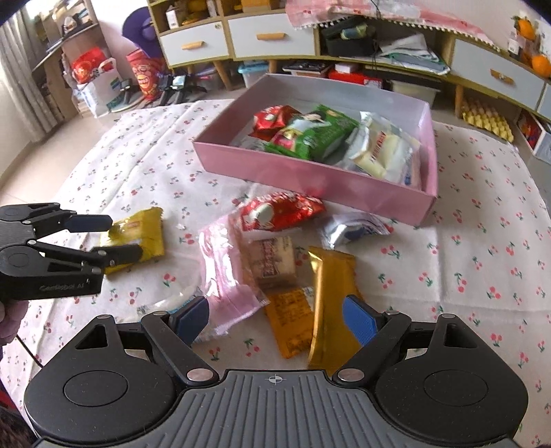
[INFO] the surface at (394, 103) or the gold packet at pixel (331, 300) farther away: the surface at (394, 103)
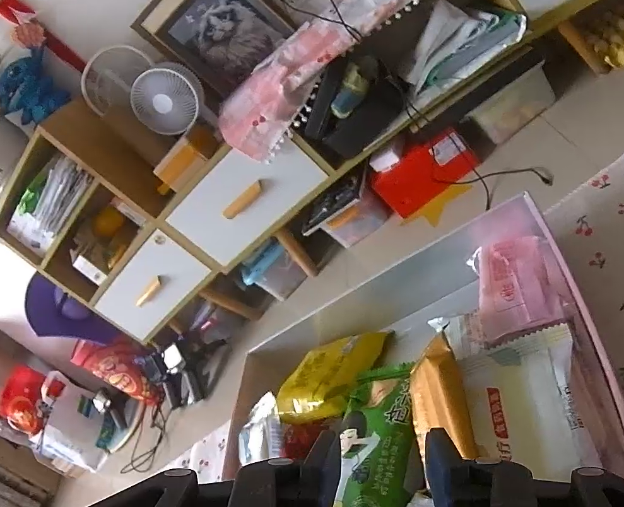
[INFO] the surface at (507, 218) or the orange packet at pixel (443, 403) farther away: the surface at (507, 218)
